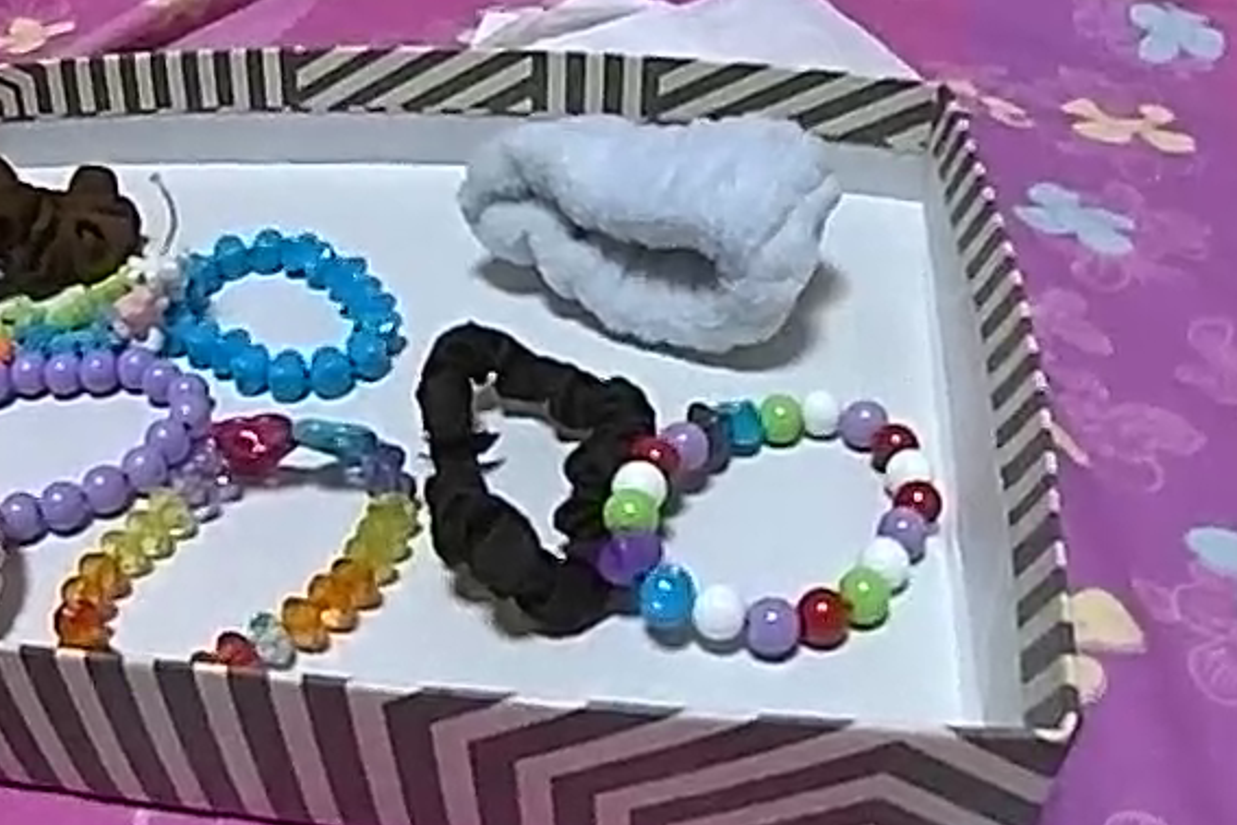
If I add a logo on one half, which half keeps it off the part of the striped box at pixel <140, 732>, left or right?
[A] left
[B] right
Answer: B
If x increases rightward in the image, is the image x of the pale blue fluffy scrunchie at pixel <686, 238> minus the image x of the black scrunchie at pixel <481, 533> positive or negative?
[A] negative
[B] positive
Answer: B
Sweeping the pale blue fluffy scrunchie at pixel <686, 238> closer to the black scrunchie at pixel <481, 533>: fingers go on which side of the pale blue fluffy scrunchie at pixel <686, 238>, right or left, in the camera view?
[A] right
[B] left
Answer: A
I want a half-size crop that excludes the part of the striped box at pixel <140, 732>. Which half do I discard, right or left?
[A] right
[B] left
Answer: B
